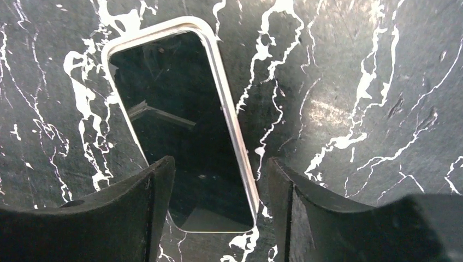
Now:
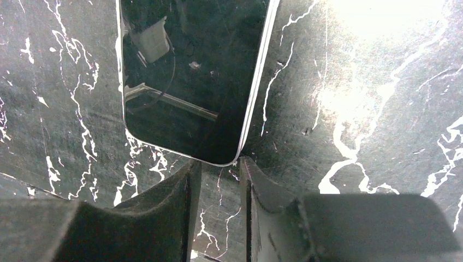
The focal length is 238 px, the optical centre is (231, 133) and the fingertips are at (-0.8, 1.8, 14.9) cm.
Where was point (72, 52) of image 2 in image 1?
[49, 132]
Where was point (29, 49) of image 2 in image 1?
[17, 131]
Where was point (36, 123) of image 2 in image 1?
[24, 181]
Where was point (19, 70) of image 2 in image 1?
[10, 145]
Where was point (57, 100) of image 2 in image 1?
[39, 164]
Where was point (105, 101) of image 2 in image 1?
[76, 164]
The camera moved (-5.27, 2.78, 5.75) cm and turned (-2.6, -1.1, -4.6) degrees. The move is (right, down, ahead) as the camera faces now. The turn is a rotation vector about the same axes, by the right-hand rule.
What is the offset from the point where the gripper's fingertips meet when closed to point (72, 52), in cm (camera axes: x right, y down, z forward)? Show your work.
Match in image 1: (49, 132)
Lens distortion: small
Corrected for the turn = (49, 132) rotated by (2.6, 1.1, 4.6) degrees = (57, 107)
Disparity in y = 107 - 52 = 55 px
Pixels from centre = 107 - 133 = -26 px
Depth = (focal length × move down - pixels from centre × move ahead) / disparity = (238 × 2.78 - (-26) × 5.75) / 55 = (661.64 - (-149.5)) / 55 = 811.14 / 55 = 14.7 cm
Right of the camera = (x - centre x) × depth / focal length = (72 - 231) × 14.7 / 238 = -9.8 cm
Down from the camera = (y - centre y) × depth / focal length = (52 - 133) × 14.7 / 238 = -5.0 cm
Offset = (right, down, depth) - fingertips = (-9.8, -5.0, 14.7) - (-0.8, 1.8, 14.9) = (-9.0, -6.8, -0.2) cm
Would closing now pinch that exact spot? no
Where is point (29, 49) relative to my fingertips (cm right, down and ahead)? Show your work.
Match in image 1: (17, 131)
Lens distortion: small
Corrected for the turn = (17, 131) rotated by (2.6, 1.1, 4.6) degrees = (26, 104)
Disparity in y = 104 - 49 = 55 px
Pixels from centre = 104 - 133 = -29 px
Depth = (focal length × move down - pixels from centre × move ahead) / disparity = (238 × 2.78 - (-29) × 5.75) / 55 = (661.64 - (-166.75)) / 55 = 828.39 / 55 = 15.1 cm
Right of the camera ≈ -13.0 cm
Down from the camera ≈ -5.4 cm
Offset = (right, down, depth) - fingertips = (-13.0, -5.4, 15.1) - (-0.8, 1.8, 14.9) = (-12.2, -7.2, 0.2) cm
Would closing now pinch that exact spot? no
